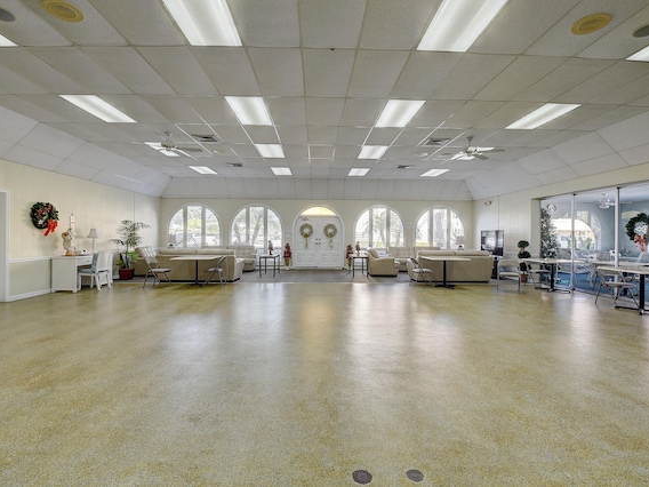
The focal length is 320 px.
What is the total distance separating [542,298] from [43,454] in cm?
814

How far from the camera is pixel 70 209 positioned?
7832mm

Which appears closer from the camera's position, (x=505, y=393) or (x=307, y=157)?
(x=505, y=393)

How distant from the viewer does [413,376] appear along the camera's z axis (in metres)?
2.99

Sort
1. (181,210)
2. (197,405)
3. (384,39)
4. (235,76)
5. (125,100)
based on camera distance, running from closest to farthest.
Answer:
(197,405)
(384,39)
(235,76)
(125,100)
(181,210)

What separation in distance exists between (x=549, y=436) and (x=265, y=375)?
7.27ft

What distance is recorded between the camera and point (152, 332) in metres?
4.36

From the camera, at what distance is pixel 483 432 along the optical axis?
2.13 m

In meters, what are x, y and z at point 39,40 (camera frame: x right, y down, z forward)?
(-3.06, -2.18, 3.47)

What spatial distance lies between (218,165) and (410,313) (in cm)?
713

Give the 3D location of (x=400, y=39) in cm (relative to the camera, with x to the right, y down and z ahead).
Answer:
(80, -214, 336)

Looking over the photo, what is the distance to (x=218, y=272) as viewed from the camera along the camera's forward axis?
8.87 metres

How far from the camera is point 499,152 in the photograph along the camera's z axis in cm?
791

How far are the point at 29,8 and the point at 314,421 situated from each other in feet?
14.3

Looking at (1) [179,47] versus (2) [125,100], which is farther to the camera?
(2) [125,100]

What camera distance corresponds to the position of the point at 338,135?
6.72 m

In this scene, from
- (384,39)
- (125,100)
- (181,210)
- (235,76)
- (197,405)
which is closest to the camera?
(197,405)

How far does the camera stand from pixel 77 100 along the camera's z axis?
5.07m

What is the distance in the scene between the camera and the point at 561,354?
3.55m

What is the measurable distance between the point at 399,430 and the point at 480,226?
38.8 feet

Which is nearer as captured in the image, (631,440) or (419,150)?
(631,440)

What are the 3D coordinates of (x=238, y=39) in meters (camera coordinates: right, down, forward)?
(-0.91, -2.17, 3.42)

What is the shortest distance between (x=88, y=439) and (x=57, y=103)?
544 centimetres
